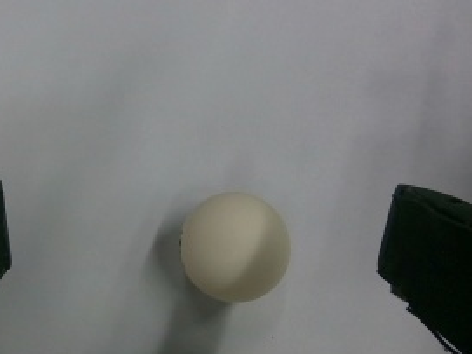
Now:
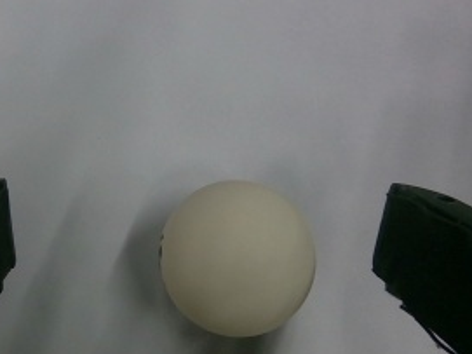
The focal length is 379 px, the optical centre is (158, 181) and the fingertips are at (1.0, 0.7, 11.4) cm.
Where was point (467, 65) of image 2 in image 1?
[422, 103]
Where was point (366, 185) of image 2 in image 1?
[340, 198]
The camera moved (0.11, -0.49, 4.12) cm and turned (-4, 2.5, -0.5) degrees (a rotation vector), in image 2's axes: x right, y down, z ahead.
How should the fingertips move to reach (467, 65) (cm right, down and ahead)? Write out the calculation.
In image 1: (422, 103)
Lens distortion: small
With the camera's turn undone = (422, 103) rotated by (4, -2.5, 0.5) degrees = (403, 80)
Shift in x = 403 - 467 = -64 px
Pixels from centre = 403 - 158 = 245 px
Depth = (focal length × move right - pixels from centre × move ahead) / shift = (379 × 0.11 - 245 × 4.12) / (-64) = (41.69 - 1009.4) / (-64) = -967.71 / (-64) = 15.1 cm
Right of the camera = (x - centre x) × depth / focal length = (467 - 158) × 15.1 / 379 = 12.3 cm
Down from the camera = (y - centre y) × depth / focal length = (65 - 181) × 15.1 / 379 = -4.6 cm
From the fingertips = (right, down, depth) - fingertips = (12.3, -4.6, 15.1) - (1.0, 0.7, 11.4) = (11.3, -5.3, 3.7) cm
Between the fingers? no
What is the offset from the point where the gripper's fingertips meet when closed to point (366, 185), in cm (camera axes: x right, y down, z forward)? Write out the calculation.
In image 1: (340, 198)
Lens distortion: small
With the camera's turn undone = (340, 198) rotated by (4, -2.5, 0.5) degrees = (320, 173)
Shift in x = 320 - 366 = -46 px
Pixels from centre = 320 - 158 = 162 px
Depth = (focal length × move right - pixels from centre × move ahead) / shift = (379 × 0.11 - 162 × 4.12) / (-46) = (41.69 - 667.44) / (-46) = -625.75 / (-46) = 13.6 cm
Right of the camera = (x - centre x) × depth / focal length = (366 - 158) × 13.6 / 379 = 7.5 cm
Down from the camera = (y - centre y) × depth / focal length = (185 - 181) × 13.6 / 379 = 0.1 cm
From the fingertips = (right, down, depth) - fingertips = (7.5, 0.1, 13.6) - (1.0, 0.7, 11.4) = (6.5, -0.6, 2.2) cm
Between the fingers? no
